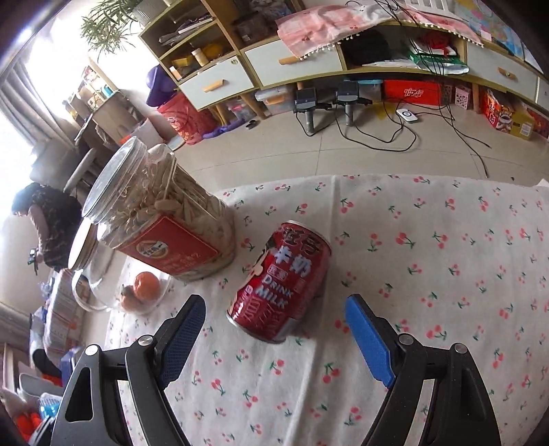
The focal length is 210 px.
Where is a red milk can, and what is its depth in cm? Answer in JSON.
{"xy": [281, 281], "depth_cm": 13.5}
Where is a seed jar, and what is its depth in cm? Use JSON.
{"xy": [161, 219], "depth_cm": 14.4}
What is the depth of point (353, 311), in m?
0.100
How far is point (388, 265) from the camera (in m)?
0.159
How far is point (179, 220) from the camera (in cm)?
15.8
